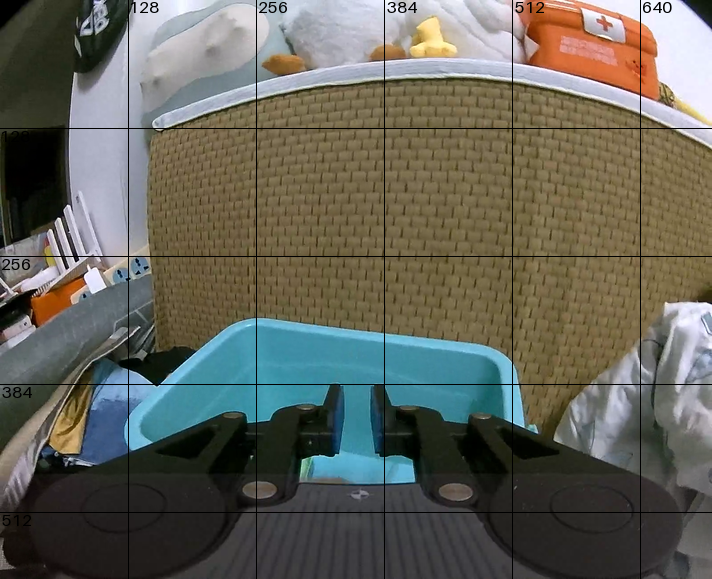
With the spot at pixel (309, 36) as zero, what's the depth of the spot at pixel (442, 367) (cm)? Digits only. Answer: -7.2
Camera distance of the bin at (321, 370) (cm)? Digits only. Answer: 31.0
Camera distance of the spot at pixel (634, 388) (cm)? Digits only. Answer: 19.6
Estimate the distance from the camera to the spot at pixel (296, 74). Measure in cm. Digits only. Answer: 31.0
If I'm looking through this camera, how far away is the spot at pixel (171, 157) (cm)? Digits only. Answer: 38.9
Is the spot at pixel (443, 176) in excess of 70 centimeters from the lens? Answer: No.
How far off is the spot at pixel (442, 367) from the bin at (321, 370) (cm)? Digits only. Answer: 11.3
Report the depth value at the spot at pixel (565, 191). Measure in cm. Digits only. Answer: 27.7
